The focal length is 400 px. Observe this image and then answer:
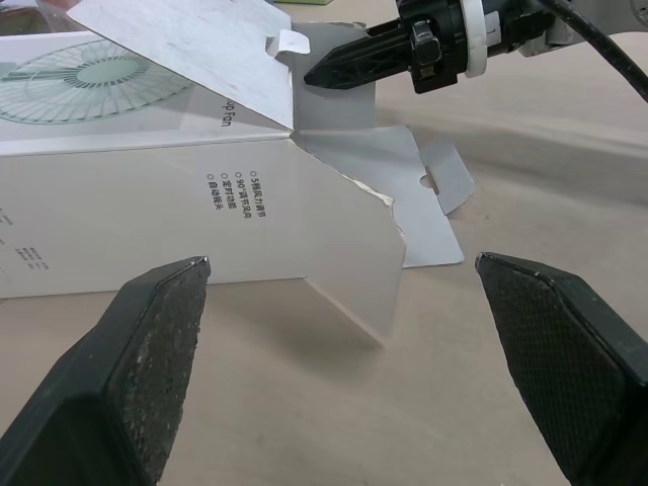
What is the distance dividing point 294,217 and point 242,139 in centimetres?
4.2

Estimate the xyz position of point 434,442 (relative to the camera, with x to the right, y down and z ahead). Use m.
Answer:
(0.042, 0.076, 0.150)

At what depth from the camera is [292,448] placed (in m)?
0.152

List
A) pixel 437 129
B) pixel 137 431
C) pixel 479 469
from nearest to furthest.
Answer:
pixel 137 431 → pixel 479 469 → pixel 437 129

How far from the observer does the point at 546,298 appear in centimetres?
7.3

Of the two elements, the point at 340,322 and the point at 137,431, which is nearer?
the point at 137,431

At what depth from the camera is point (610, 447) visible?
60 mm

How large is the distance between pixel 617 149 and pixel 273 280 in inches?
10.52

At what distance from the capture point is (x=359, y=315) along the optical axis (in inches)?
7.47

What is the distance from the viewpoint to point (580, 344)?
0.211 ft

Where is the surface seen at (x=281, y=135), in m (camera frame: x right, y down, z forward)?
(-0.017, -0.042, 0.155)

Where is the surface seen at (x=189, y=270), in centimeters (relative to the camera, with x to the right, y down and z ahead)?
(-3.0, 0.6, 8.7)

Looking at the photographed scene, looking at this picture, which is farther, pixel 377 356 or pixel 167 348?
pixel 377 356

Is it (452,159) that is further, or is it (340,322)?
(452,159)

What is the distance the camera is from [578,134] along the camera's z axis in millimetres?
302

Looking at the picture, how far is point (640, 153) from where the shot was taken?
0.281 metres

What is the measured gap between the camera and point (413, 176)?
0.270 metres

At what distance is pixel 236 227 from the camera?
18.2 cm

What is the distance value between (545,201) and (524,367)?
0.200m

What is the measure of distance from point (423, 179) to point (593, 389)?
21.8 cm

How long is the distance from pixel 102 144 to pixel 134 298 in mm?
110

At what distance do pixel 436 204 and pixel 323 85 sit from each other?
0.113 meters

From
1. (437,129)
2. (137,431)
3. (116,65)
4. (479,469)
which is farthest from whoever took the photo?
(437,129)
